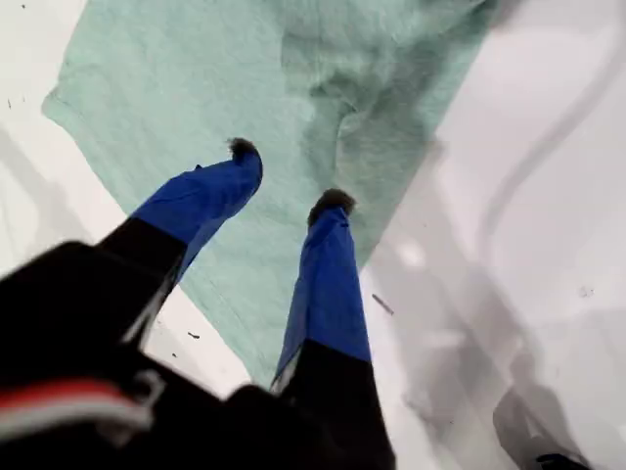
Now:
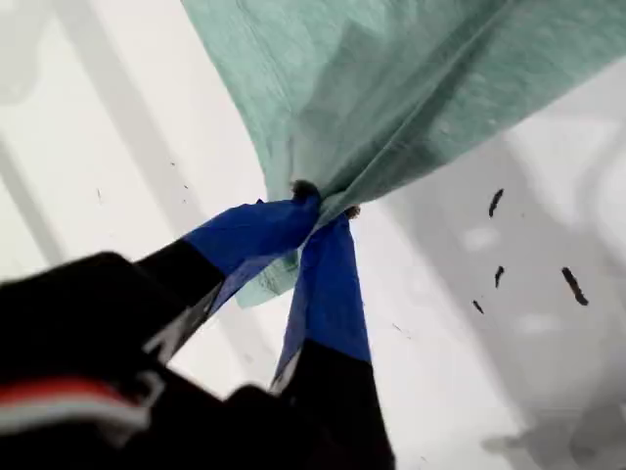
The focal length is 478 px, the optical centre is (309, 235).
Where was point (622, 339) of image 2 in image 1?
[419, 325]
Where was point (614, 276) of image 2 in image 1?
[396, 287]
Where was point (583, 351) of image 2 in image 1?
[407, 343]
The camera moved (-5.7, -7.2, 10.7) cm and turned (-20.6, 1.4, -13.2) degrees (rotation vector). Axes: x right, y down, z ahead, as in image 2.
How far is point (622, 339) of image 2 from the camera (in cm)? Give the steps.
Match in image 1: (419, 325)
Lens distortion: small
With the camera's turn undone = (419, 325) rotated by (20.6, -1.4, 13.2) degrees = (402, 174)
Disparity in x = 402 - 622 = -220 px
Pixels from centre = 402 - 309 = 93 px
Depth = (focal length * move right - pixels from centre * move ahead) / disparity = (478 * (-5.7) - 93 * 10.7) / (-220) = (-2724.6 - 995.1) / (-220) = -3719.7 / (-220) = 16.9 cm
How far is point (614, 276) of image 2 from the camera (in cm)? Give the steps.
Match in image 1: (396, 287)
Lens distortion: small
With the camera's turn undone = (396, 287) rotated by (20.6, -1.4, 13.2) degrees = (391, 132)
Disparity in x = 391 - 614 = -223 px
Pixels from centre = 391 - 309 = 82 px
Depth = (focal length * move right - pixels from centre * move ahead) / disparity = (478 * (-5.7) - 82 * 10.7) / (-223) = (-2724.6 - 877.4) / (-223) = -3602 / (-223) = 16.2 cm
